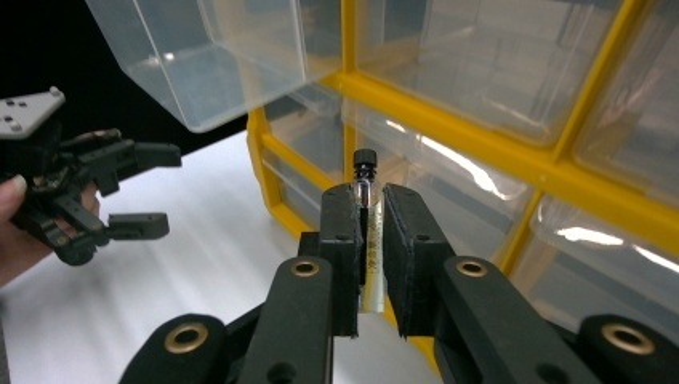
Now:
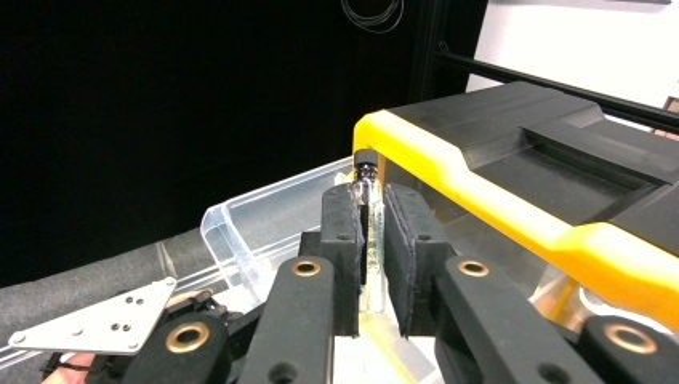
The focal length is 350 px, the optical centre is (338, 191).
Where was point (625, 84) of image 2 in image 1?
out of view
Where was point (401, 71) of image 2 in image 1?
out of view
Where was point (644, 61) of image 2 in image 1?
out of view
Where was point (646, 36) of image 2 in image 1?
out of view
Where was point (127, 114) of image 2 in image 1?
[33, 44]
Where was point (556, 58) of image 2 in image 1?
out of view
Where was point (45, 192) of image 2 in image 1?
out of view
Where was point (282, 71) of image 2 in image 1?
out of view
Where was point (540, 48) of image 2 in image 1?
out of view
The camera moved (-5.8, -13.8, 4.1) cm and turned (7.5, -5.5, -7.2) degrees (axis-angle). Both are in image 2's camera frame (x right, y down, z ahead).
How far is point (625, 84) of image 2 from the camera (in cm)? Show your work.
In image 1: out of view, so can't triangulate
Depth ≈ 108.6 cm
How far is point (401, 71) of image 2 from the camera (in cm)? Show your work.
In image 1: out of view, so can't triangulate
Depth ≈ 139.2 cm
